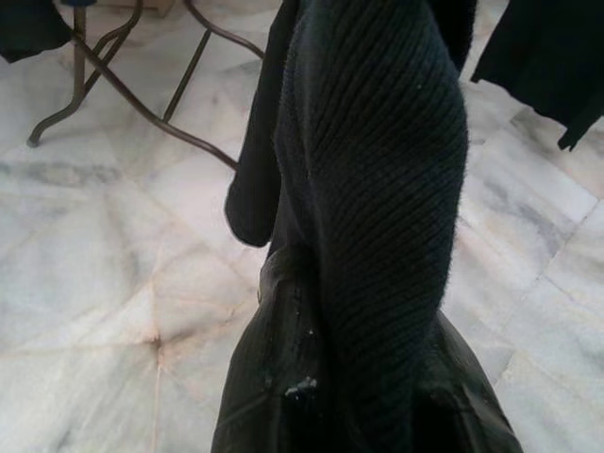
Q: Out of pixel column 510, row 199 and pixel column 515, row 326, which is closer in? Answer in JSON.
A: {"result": "pixel column 515, row 326"}
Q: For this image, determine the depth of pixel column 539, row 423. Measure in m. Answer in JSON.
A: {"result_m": 0.69}
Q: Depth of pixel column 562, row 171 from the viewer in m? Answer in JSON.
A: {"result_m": 0.99}
